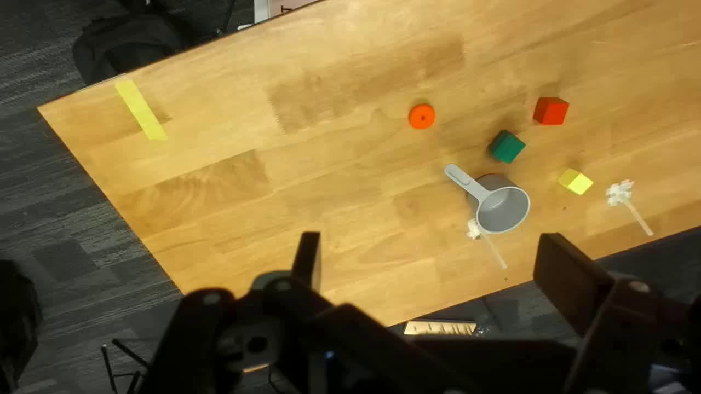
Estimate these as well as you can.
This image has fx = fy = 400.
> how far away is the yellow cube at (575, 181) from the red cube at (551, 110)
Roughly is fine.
6 inches.
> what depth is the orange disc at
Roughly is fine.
23 inches.
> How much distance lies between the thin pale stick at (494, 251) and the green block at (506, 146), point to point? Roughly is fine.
8 inches.
